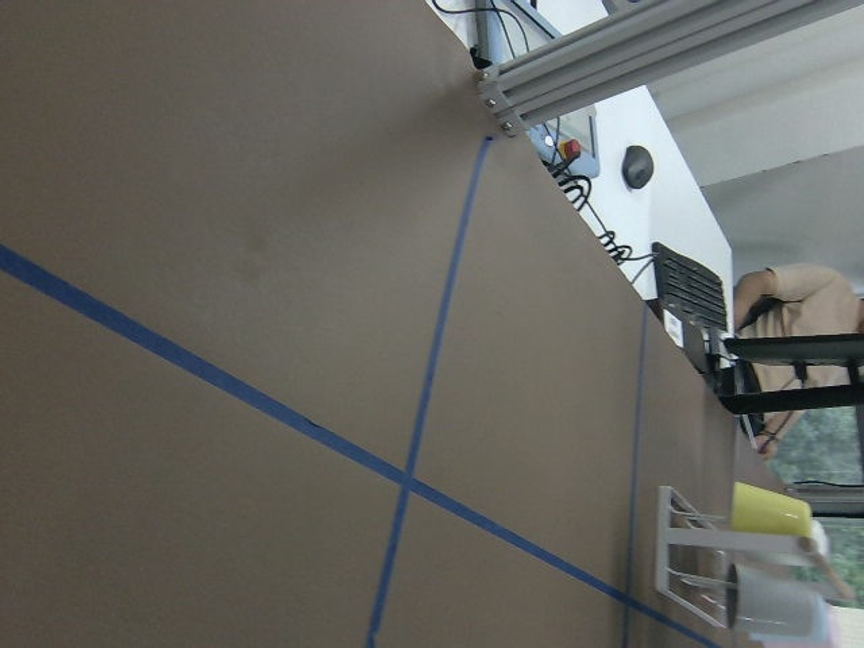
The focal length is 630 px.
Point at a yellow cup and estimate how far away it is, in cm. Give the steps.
Location: (760, 512)
Edge pixels: (770, 533), (774, 492)
Size in pixels = sqrt((774 - 770)^2 + (533 - 492)^2) = 41 px
True size ≈ 5.2 cm
Distance = focal length * true size / size in pixels = 630 * 5.2 / 41 = 79.9 cm
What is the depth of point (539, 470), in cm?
60.1
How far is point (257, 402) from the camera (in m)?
0.37
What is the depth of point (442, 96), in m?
0.56
